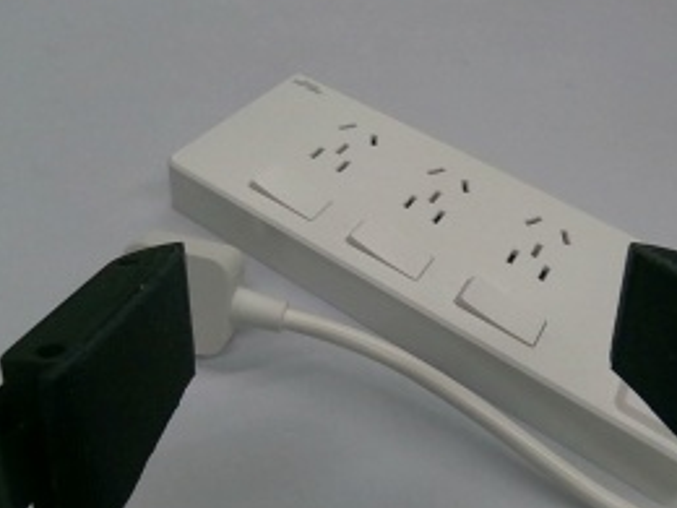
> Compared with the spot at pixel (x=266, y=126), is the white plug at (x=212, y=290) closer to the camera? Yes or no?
Yes.
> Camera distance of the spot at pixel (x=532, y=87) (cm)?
32.9
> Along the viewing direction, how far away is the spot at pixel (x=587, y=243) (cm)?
21.2
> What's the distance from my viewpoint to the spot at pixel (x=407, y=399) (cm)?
18.9
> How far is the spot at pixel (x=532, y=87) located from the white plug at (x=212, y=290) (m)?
0.242
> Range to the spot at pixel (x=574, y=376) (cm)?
17.2
